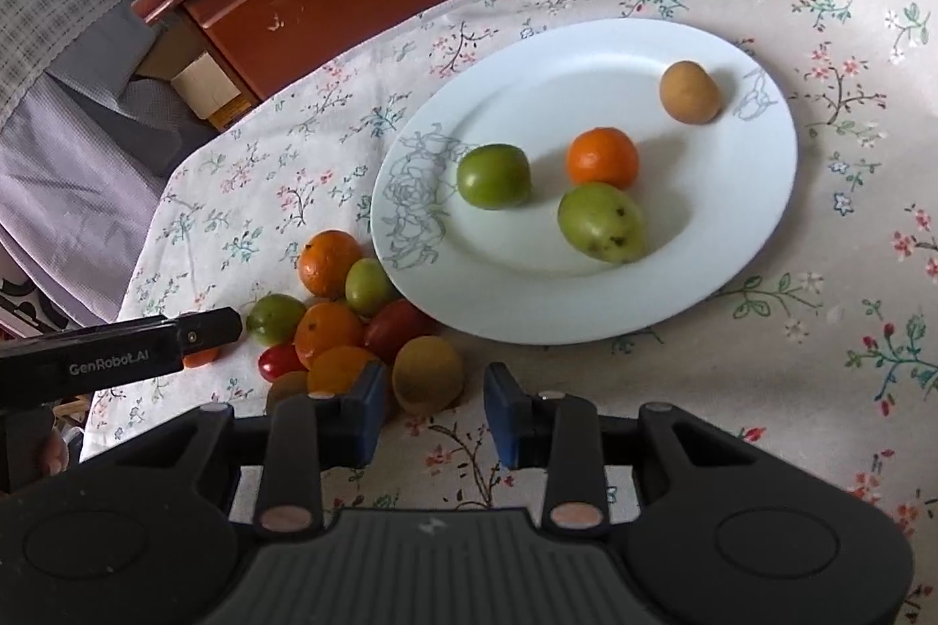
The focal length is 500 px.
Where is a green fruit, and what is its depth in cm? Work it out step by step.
Pixel: (494, 172)
Endpoints: (456, 179), (529, 174)
Span in the image = sqrt((529 - 456)^2 + (179 - 174)^2) = 73 px
Real span ≈ 3.1 cm
Distance = focal length * real span / span in the image = 500 * 3.1 / 73 = 21.2 cm
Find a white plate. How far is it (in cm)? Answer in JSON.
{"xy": [494, 274], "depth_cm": 19.6}
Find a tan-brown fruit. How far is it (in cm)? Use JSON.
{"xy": [689, 95], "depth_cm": 18.3}
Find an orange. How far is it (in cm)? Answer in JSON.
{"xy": [601, 154], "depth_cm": 18.2}
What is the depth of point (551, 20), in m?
0.293
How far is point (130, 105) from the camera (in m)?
0.501
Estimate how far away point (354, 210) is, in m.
0.277
